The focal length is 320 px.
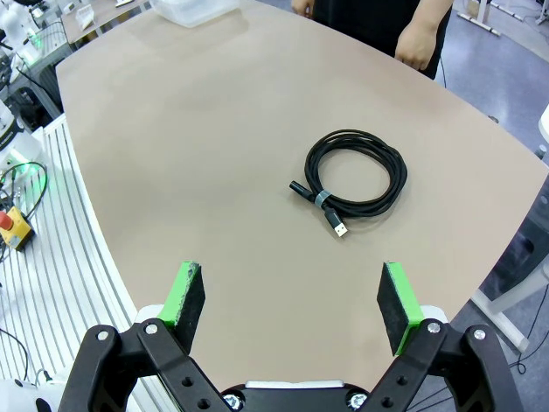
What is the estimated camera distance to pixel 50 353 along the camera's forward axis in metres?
0.464

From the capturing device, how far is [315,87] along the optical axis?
51.6cm

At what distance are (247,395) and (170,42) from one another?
0.829 m

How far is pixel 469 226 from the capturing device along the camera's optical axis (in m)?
0.348

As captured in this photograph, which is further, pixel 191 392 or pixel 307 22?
pixel 307 22

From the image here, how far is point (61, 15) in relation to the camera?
1.950 meters

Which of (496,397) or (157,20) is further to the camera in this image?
(157,20)

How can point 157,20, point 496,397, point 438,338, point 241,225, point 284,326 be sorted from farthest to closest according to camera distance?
point 157,20, point 241,225, point 284,326, point 438,338, point 496,397

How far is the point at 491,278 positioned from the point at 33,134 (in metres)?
1.854

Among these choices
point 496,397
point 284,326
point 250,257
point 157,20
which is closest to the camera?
point 496,397

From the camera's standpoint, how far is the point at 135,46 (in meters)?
0.735

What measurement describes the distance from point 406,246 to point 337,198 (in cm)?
10.1

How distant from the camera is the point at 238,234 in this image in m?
0.385

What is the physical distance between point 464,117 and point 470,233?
21.8 centimetres

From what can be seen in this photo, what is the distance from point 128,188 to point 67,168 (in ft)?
1.475

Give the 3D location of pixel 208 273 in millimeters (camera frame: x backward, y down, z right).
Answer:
(-363, 79, -78)

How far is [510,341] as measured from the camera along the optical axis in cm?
94.4

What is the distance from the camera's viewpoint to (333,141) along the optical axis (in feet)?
1.400

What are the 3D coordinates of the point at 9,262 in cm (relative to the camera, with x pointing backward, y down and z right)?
(-59.7, 14.1, -68.5)

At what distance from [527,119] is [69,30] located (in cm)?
307.2

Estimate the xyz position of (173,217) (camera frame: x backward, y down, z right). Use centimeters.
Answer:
(-41.3, 1.5, -13.7)

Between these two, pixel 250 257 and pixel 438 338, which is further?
pixel 250 257

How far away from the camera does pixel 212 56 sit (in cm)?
62.2
